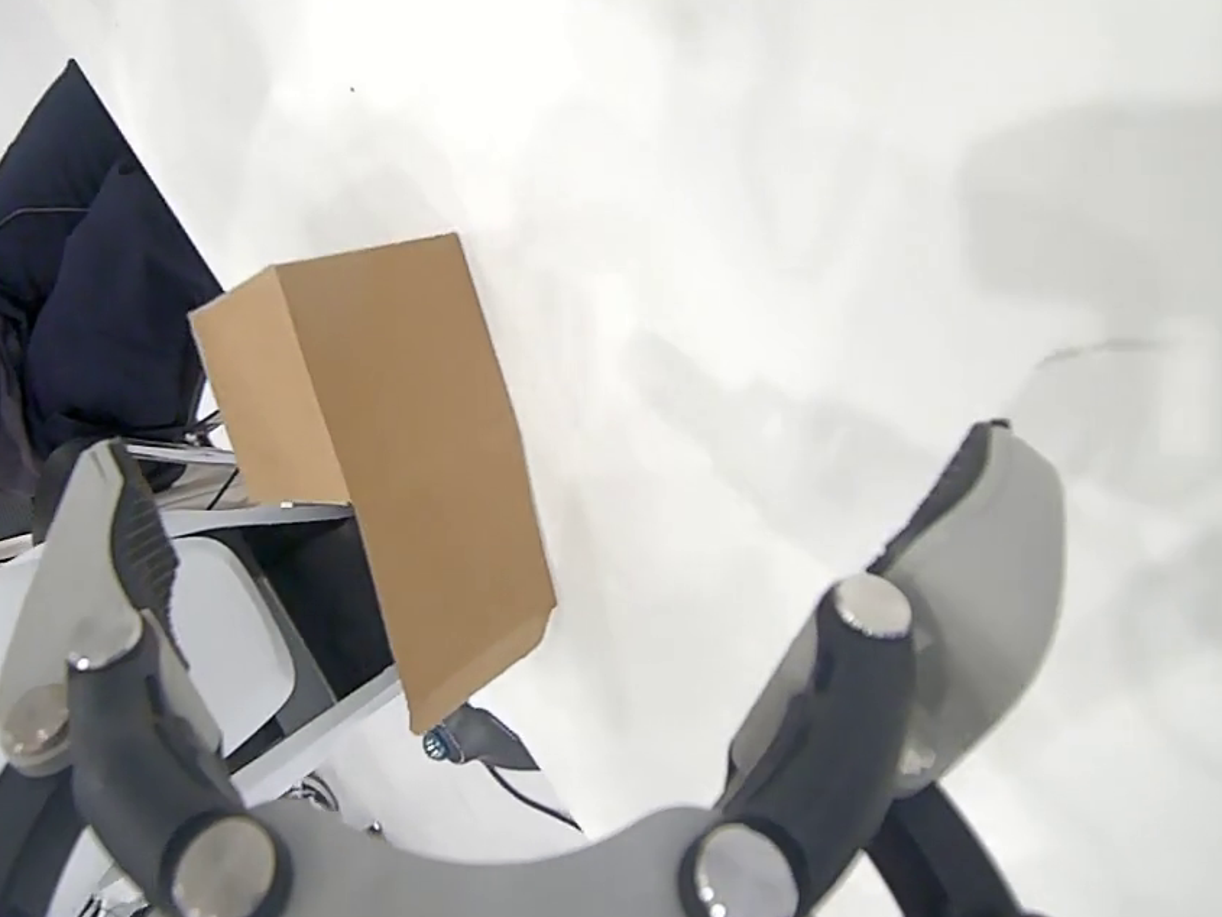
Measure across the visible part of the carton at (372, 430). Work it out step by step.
Real span ≈ 17.0 cm
Endpoints: (317, 259), (460, 704)
Span in pixels = √((460 - 317)² + (704 - 259)²) = 467 px
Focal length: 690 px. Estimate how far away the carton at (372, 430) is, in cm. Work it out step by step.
Distance = focal length · real span / span in pixels = 690 · 17.0 / 467 = 25.1 cm
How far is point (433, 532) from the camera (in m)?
0.248
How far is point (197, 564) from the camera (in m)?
0.472
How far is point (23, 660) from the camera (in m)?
0.083
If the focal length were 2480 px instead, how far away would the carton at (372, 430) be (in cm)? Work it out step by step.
Distance = focal length · real span / span in pixels = 2480 · 17.0 / 467 = 90.3 cm
